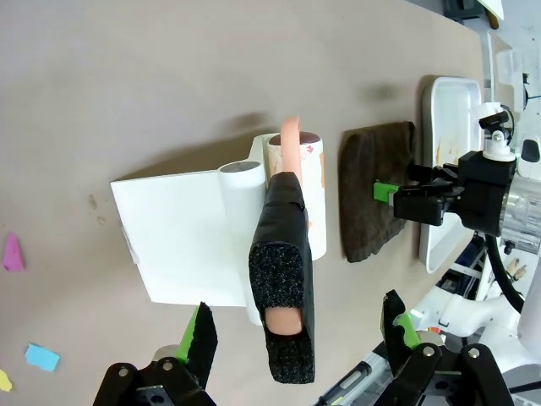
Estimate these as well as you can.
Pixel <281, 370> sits 0.13 m from the camera.
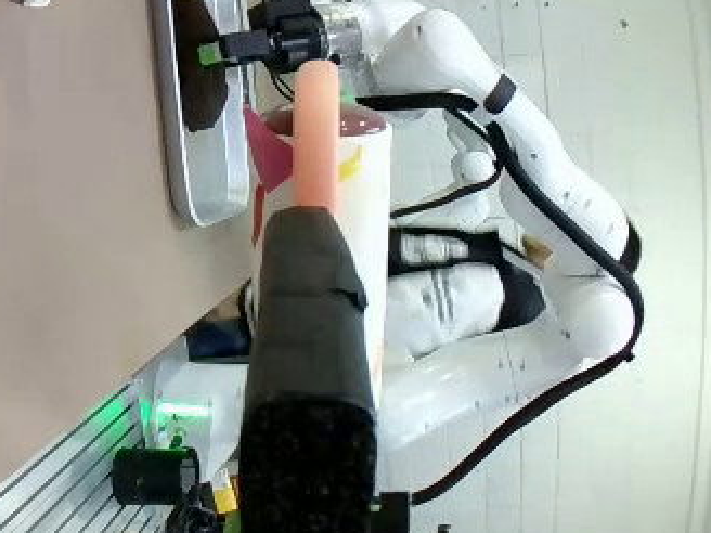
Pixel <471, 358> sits 1.07 m from the camera.
